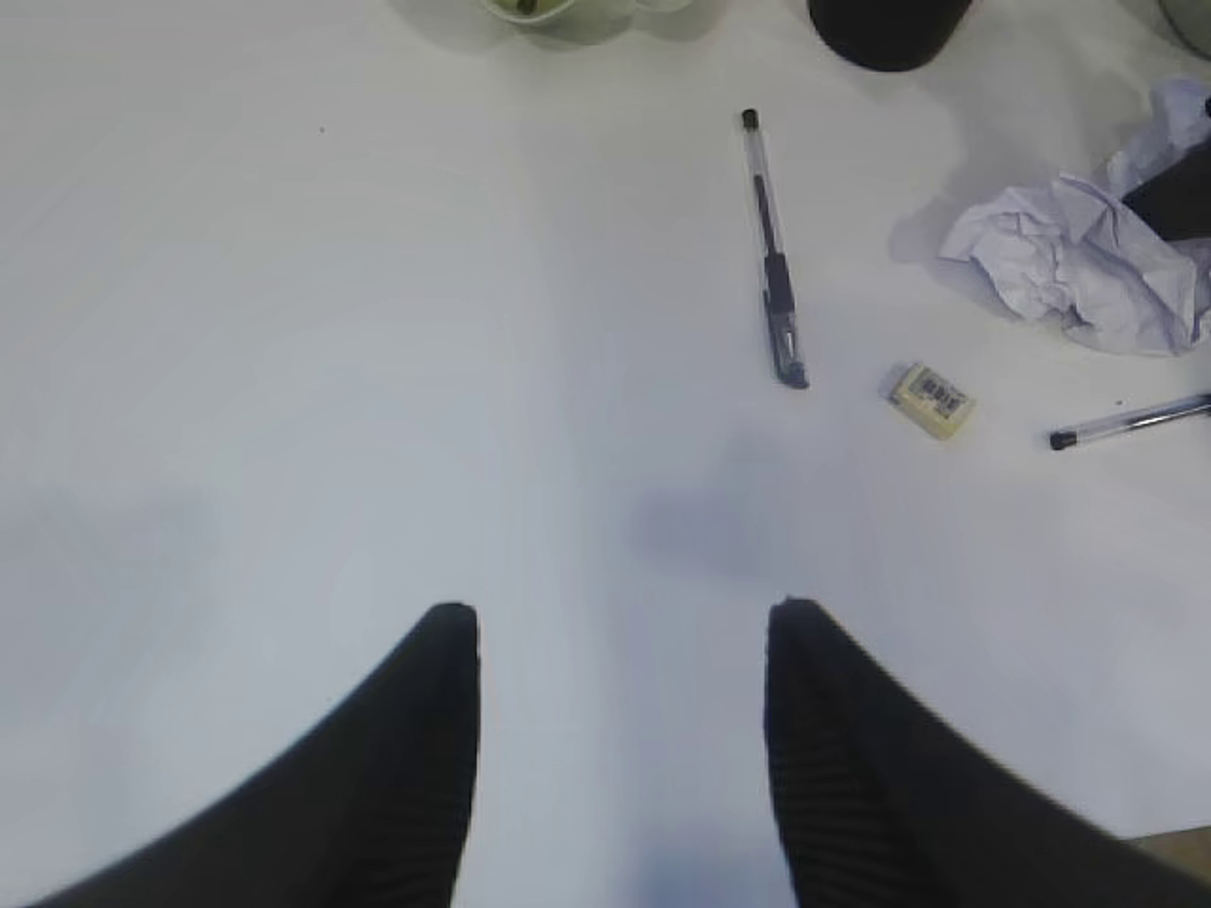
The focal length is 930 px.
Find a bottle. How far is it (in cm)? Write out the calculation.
Location: (890, 36)
Opposite edges: (820, 35), (950, 35)
Size in pixels = 950 - 820 = 130 px
Actual size ≈ 6.6 cm
Depth = focal length * actual size / size in pixels = 930 * 6.6 / 130 = 47.2 cm
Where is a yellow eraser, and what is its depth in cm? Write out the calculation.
Location: (928, 398)
Opposite edges: (900, 379), (961, 424)
Size in pixels = sqrt((961 - 900)^2 + (424 - 379)^2) = 76 px
Actual size ≈ 3.3 cm
Depth = focal length * actual size / size in pixels = 930 * 3.3 / 76 = 40.4 cm
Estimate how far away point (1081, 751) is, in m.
0.39
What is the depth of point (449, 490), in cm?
39.2
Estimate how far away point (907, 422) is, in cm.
42.9
